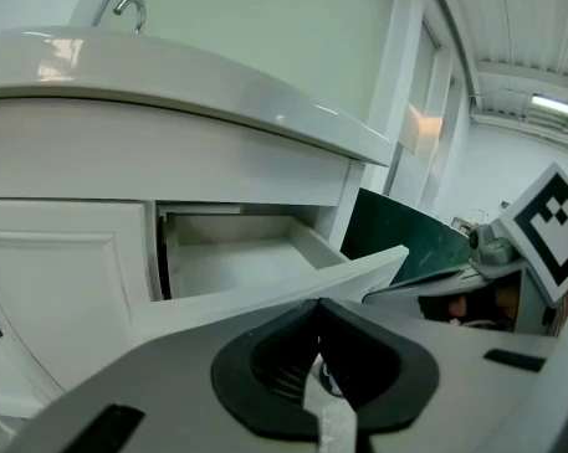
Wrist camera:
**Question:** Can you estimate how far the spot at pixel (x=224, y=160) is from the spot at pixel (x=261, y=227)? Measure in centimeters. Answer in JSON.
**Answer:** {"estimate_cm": 20.3}

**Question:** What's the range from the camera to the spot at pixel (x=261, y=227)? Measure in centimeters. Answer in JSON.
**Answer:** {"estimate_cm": 38.5}

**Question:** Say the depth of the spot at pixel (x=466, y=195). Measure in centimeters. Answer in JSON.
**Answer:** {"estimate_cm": 247.5}

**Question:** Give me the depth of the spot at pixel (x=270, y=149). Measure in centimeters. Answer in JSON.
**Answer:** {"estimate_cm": 21.9}

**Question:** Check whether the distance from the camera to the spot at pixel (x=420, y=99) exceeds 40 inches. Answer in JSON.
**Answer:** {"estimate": true}

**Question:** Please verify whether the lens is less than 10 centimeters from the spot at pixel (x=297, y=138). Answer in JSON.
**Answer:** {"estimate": false}

